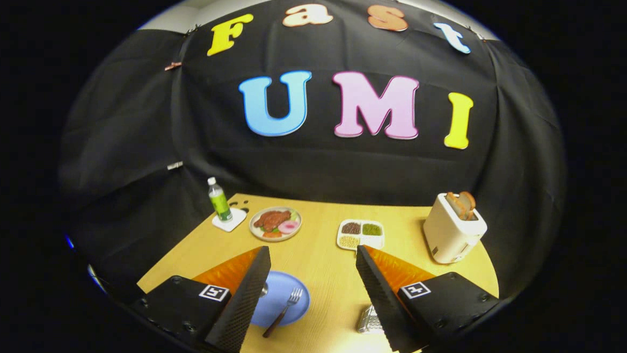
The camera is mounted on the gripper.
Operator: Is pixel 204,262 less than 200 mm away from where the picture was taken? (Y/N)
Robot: N
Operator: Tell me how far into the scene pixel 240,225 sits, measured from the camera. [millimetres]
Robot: about 653 mm
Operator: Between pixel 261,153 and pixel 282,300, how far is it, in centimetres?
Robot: about 67.0 cm
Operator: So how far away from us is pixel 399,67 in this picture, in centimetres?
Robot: about 51.0 cm
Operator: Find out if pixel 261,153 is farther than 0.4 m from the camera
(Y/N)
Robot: Y
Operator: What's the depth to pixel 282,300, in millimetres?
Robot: about 318 mm
